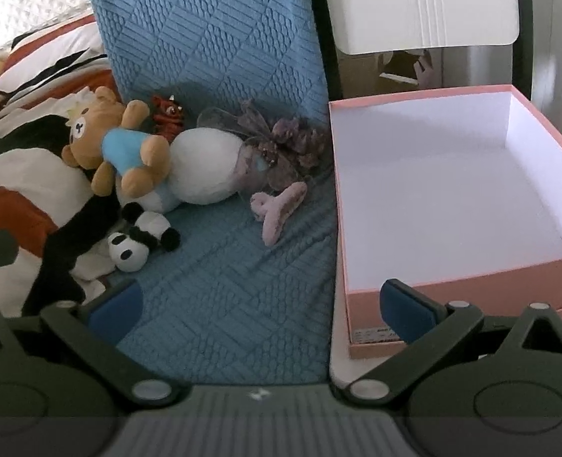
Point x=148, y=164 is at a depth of 16 in.
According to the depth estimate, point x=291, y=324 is 14 in from the camera.
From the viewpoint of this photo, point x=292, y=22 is 17 in away.
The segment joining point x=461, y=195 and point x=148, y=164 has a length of 15 in.
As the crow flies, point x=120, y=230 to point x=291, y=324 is 10 in.
